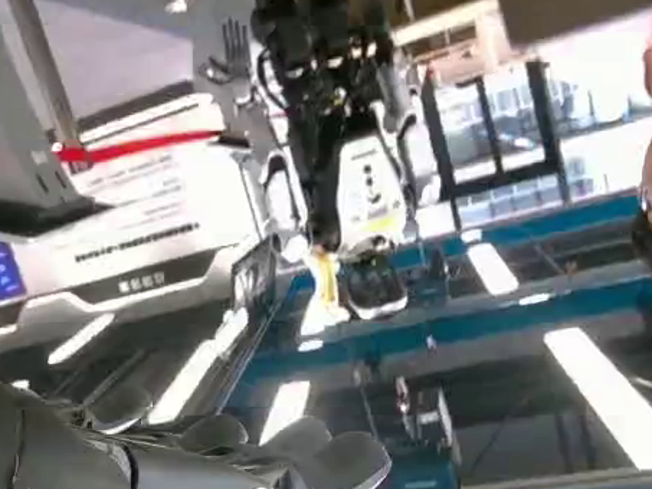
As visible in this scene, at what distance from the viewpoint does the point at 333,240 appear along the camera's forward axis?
219.0 cm

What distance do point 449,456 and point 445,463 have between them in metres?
0.031

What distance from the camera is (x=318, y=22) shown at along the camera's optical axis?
6.901 ft

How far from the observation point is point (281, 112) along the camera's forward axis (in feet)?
7.205

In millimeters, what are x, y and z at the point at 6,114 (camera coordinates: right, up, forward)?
(-738, 305, 1357)

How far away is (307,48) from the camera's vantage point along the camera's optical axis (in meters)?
2.093

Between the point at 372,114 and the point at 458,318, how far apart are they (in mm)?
2498

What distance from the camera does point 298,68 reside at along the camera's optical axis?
2.120 metres

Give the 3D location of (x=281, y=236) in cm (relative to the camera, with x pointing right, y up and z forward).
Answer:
(-16.2, 2.7, 218.4)

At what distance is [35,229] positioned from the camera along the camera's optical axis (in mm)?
1321

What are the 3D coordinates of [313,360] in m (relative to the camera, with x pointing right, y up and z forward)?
(-0.100, -0.793, 4.274)

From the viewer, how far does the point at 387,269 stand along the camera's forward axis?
7.771 feet

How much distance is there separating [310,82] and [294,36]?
0.156 meters

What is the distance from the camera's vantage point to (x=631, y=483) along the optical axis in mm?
2484

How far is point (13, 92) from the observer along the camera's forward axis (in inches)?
55.32
